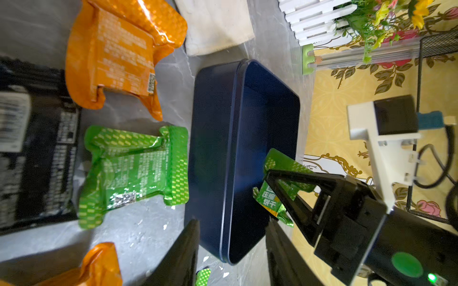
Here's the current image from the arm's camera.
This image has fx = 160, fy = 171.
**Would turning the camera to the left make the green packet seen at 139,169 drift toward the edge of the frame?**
No

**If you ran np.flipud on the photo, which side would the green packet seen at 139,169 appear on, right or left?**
Left

